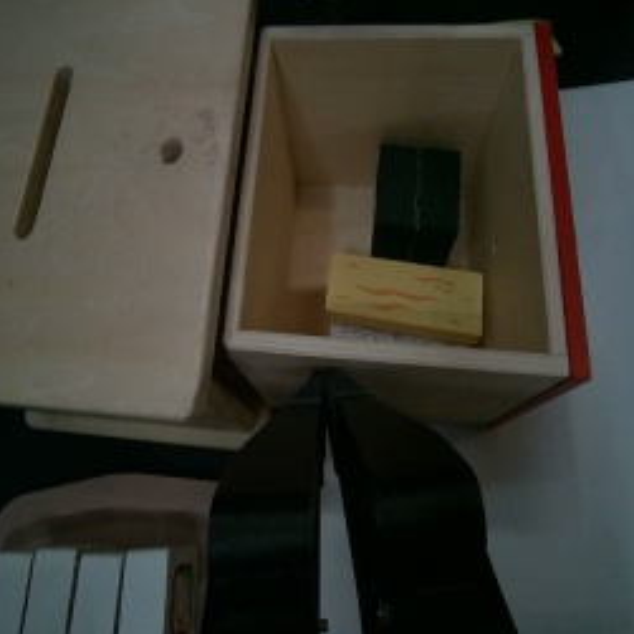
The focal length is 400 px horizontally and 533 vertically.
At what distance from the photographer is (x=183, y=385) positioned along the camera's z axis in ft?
0.43

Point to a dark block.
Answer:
(423, 190)

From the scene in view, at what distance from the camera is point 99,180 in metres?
0.15

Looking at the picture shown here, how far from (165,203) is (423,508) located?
122mm

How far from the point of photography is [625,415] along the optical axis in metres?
0.21

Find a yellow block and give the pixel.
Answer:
(412, 301)

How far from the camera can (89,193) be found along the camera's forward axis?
15.2 cm

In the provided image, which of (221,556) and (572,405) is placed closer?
(221,556)

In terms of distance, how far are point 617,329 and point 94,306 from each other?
0.26 meters

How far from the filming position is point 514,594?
19.4 centimetres

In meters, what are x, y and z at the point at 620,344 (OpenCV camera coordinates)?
(0.170, 0.012, 0.219)

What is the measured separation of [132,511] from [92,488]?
0.03 metres

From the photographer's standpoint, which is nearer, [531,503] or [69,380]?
[69,380]

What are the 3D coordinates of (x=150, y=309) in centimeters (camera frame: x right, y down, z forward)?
(-5.8, -0.2, 13.8)

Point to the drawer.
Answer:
[397, 208]

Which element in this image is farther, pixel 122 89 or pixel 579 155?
pixel 579 155

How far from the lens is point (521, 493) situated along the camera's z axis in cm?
20.5

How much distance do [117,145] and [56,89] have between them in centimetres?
4.0

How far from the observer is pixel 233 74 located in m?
0.16

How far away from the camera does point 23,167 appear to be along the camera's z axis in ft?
0.53
